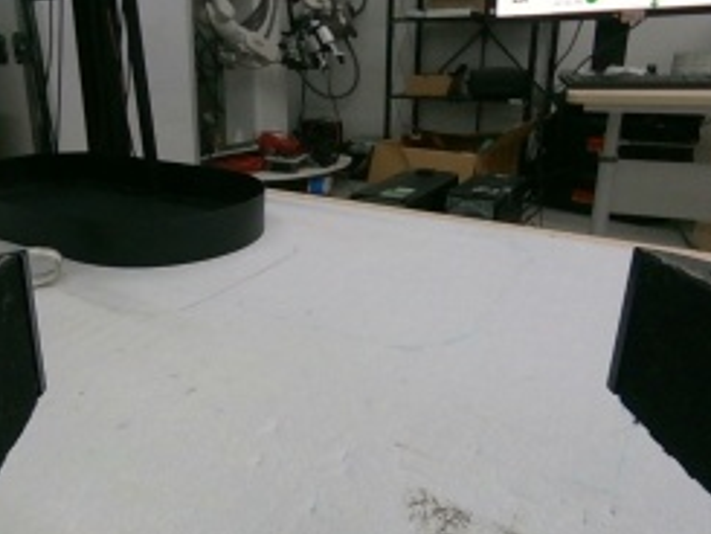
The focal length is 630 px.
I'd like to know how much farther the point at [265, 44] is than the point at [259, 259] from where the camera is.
It's 235.5 cm farther away.
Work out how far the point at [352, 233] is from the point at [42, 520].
Roughly 30.0 cm.
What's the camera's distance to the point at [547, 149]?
Maybe 266.6 cm.
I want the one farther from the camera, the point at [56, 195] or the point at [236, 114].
The point at [236, 114] is the farther one.
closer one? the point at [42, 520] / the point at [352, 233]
The point at [42, 520] is nearer the lens.
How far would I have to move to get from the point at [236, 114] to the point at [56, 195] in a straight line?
Best guess: 245.4 cm.
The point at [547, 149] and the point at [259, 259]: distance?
Around 246.1 cm.
